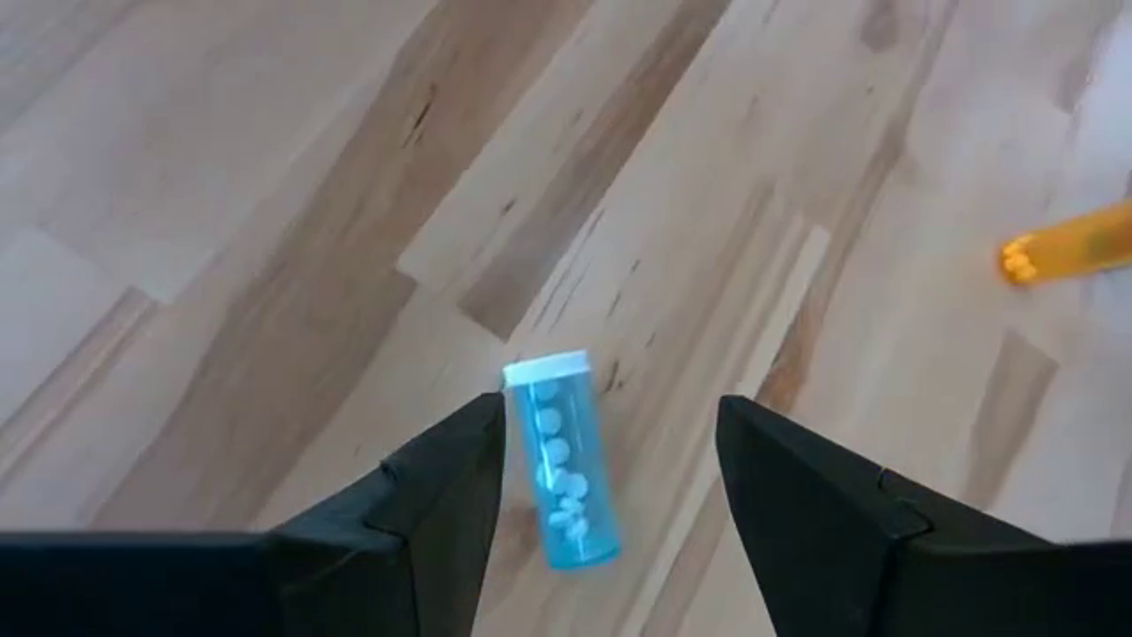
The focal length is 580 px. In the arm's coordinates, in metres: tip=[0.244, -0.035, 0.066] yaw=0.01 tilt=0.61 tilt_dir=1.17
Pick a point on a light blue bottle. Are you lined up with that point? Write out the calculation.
Light blue bottle: pixel (549, 381)
Where the gripper would land if lowered vertically: (540, 430)
Error right in the image ≈ 0.002 m
Error up in the image ≈ 0.015 m
Image right, in the arm's axes = (cos(yaw), sin(yaw)) = (cos(0.01), sin(0.01)) = (1.000, 0.010)
Image up, in the arm's axes = (-sin(yaw), cos(yaw)) = (-0.010, 1.000)
Move = error right × image right + error up × image up = 0.002 × (1.000, 0.010) + 0.015 × (-0.010, 1.000) = (0.002, 0.015) m
New position = tip + move = (0.244, -0.035) + (0.002, 0.015) = (0.246, -0.020) m
Length of the move = √(0.002² + 0.015²) = 0.015 m
Lined up (within 0.02 m)? 0.015 < 0.02, so yes
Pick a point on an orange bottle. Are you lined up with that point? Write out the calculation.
Orange bottle: pixel (1083, 246)
Where the gripper would land if lowered vertically: (540, 430)
Error right in the image ≈ 0.217 m
Error up in the image ≈ 0.073 m
Image right, in the arm's axes = (cos(yaw), sin(yaw)) = (cos(0.01), sin(0.01)) = (1.000, 0.010)
Image up, in the arm's axes = (-sin(yaw), cos(yaw)) = (-0.010, 1.000)
Move = error right × image right + error up × image up = 0.217 × (1.000, 0.010) + 0.073 × (-0.010, 1.000) = (0.216, 0.075) m
New position = tip + move = (0.244, -0.035) + (0.216, 0.075) = (0.460, 0.040) m
Length of the move = √(0.216² + 0.075²) = 0.229 m
Lined up (within 0.02 m)? 0.229 ≥ 0.02, so no
